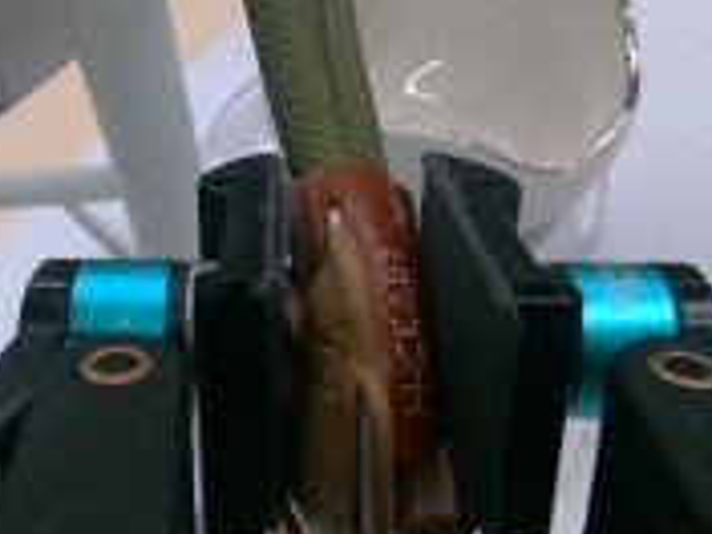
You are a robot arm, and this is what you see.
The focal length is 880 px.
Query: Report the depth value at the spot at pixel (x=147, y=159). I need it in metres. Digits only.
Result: 0.191
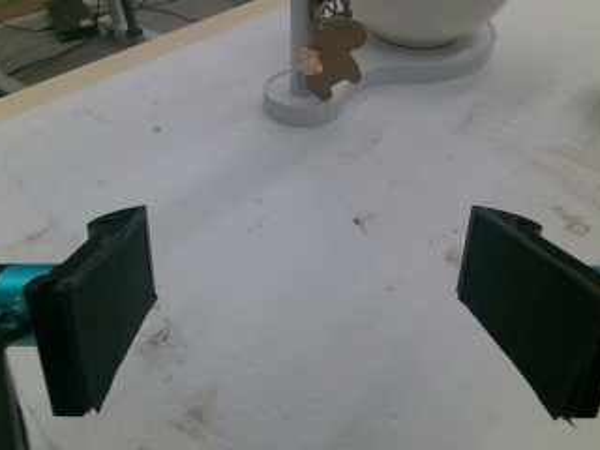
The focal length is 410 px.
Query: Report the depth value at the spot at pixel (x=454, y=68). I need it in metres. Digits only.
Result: 0.330
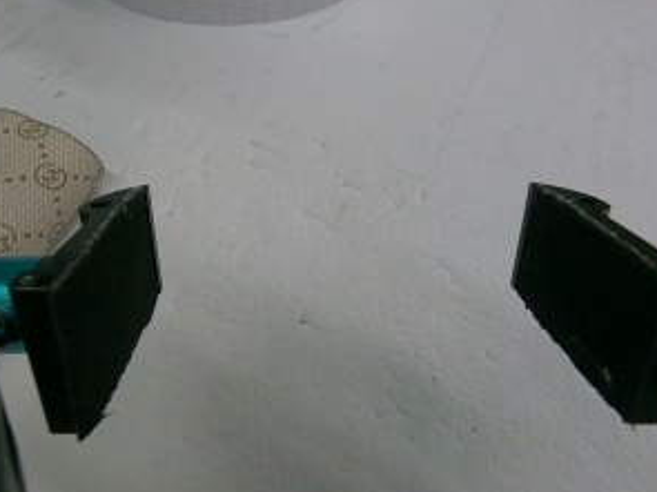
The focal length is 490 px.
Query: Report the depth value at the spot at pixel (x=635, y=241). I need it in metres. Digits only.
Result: 0.079
